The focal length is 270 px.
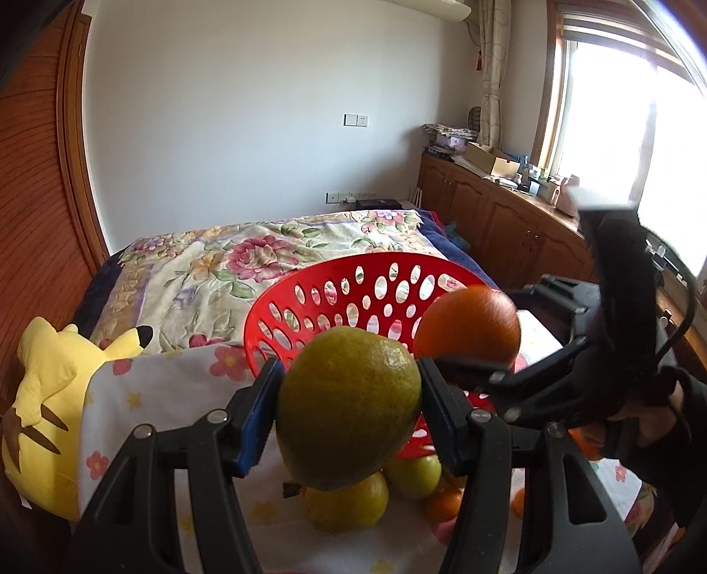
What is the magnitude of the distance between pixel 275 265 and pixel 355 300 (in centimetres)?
65.5

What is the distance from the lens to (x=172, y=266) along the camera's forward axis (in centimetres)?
82.7

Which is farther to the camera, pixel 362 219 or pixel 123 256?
pixel 362 219

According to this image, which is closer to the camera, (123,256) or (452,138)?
(123,256)

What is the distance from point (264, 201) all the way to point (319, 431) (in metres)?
1.96

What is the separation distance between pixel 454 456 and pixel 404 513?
18.3 cm

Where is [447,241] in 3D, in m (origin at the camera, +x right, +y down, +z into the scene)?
(0.443, -0.239, 1.192)

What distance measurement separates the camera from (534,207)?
1130 millimetres

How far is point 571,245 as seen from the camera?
0.96 metres

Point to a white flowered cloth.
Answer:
(177, 398)

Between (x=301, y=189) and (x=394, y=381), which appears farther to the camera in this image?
(x=301, y=189)

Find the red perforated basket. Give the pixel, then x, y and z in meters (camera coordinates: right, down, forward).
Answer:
(354, 287), at (0.003, -0.006, 0.328)

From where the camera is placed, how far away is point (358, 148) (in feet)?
5.80

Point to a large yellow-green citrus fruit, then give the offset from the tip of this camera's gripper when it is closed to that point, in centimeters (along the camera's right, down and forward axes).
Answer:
(349,406), offset (0.0, 0.1, -5.0)

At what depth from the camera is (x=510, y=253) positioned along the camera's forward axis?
136.3cm

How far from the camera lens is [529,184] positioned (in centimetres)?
133.1

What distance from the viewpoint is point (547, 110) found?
110.2cm

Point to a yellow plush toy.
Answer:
(44, 398)

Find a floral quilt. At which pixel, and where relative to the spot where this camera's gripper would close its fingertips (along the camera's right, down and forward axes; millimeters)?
(248, 256), offset (-377, -166, 805)

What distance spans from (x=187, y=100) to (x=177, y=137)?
0.849 feet

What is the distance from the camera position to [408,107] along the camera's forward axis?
1.64 metres

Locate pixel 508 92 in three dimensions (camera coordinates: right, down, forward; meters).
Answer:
(1.139, -1.456, 1.310)
